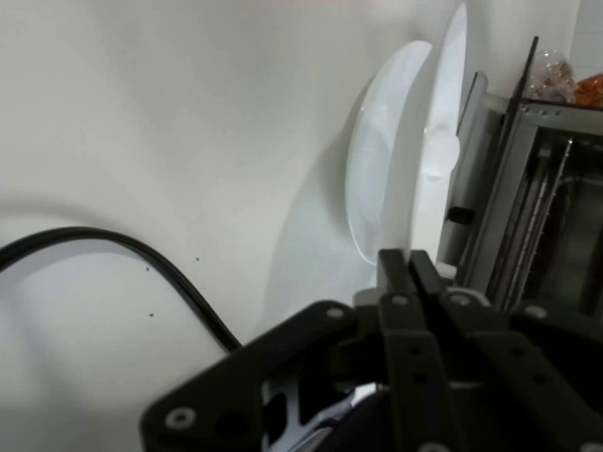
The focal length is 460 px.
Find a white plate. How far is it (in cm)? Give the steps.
Position in the image: (377, 118)
Endpoints: (354, 240), (402, 48)
Size in the image = √((402 - 354)² + (240 - 48)²) = 198 px
True size ≈ 13.2 cm
Depth = focal length · true size / size in the image = 460 · 13.2 / 198 = 30.7 cm
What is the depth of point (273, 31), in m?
0.23
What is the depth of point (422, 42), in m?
0.33
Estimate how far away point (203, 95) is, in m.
0.21
